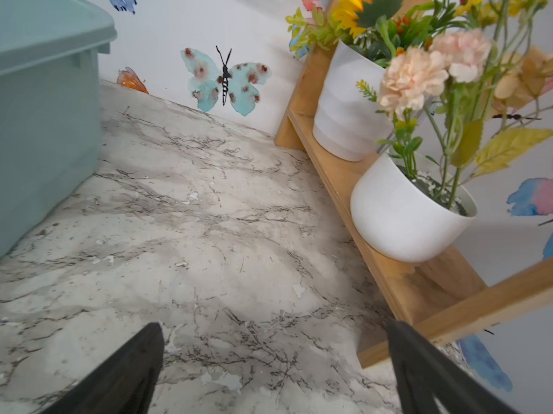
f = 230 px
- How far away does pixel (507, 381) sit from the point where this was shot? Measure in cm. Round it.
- Around 29 centimetres.
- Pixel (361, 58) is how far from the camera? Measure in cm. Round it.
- I'd estimate 26 centimetres.
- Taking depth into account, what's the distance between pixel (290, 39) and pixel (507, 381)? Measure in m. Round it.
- Around 0.53 metres, point to point.
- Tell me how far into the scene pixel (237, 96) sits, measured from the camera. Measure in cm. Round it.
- I'd estimate 42 centimetres.
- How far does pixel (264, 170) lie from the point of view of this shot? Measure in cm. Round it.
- Approximately 38 centimetres.
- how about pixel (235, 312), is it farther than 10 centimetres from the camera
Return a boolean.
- true
